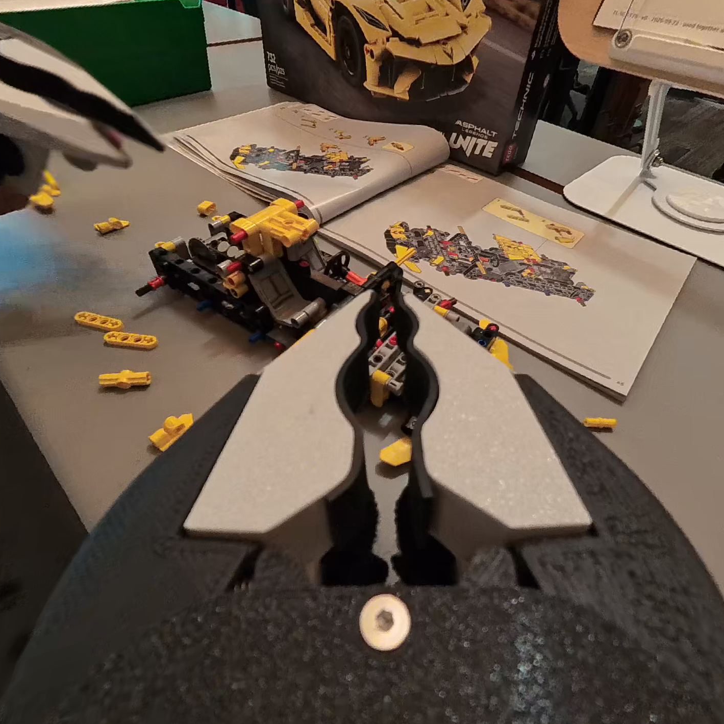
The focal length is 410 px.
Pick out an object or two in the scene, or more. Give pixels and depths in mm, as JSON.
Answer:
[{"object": "white document stand", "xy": [697, 220], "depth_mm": 353}, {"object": "green bin", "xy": [125, 45], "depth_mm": 474}, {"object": "open instruction booklet", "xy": [618, 326], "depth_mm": 272}]

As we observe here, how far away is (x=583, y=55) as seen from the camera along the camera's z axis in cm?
31.3

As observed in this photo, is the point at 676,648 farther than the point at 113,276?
No

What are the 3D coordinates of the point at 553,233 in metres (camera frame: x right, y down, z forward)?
(0.172, -0.115, 0.347)

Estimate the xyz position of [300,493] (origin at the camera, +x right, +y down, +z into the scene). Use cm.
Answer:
(-1.0, 2.2, 7.1)

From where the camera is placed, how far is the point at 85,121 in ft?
0.733

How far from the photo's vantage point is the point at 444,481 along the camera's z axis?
71 millimetres

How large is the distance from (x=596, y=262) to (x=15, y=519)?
1.264 feet

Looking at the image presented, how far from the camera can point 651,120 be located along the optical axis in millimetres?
348

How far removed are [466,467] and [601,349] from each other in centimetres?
23.3

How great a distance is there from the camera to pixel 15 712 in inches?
2.02

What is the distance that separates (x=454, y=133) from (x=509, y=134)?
62 millimetres

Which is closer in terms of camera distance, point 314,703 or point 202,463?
point 314,703

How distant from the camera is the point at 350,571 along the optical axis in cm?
18.0

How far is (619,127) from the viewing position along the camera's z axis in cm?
194.9

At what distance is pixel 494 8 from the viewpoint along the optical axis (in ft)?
1.097

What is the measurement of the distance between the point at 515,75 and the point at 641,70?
106 millimetres

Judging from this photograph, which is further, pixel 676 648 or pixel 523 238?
pixel 523 238
